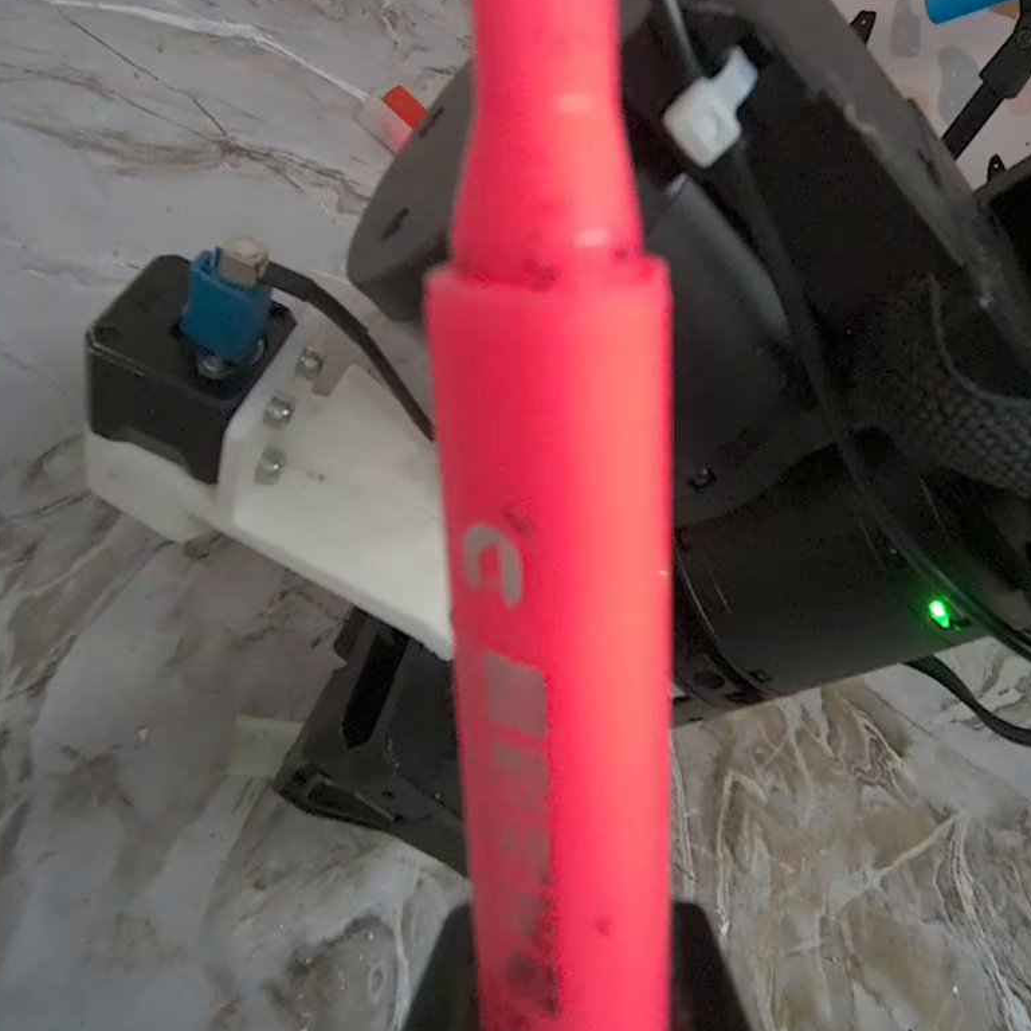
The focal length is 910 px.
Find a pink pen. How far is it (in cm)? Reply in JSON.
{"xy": [567, 937], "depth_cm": 6.0}
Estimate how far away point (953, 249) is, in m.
0.119
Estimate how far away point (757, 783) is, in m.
0.333
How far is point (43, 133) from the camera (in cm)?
37.9
